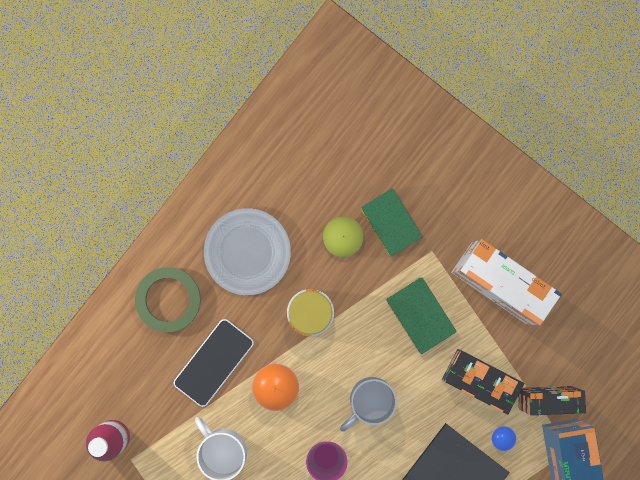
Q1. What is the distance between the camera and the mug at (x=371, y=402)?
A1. 10.6 ft

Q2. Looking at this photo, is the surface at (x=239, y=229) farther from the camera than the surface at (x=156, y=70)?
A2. nope

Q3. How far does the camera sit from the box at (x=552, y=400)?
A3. 10.1 ft

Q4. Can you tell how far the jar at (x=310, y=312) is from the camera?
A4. 10.3 ft

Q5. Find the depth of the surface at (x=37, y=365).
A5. 10.6 ft

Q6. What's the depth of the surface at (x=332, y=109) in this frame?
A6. 10.7 ft

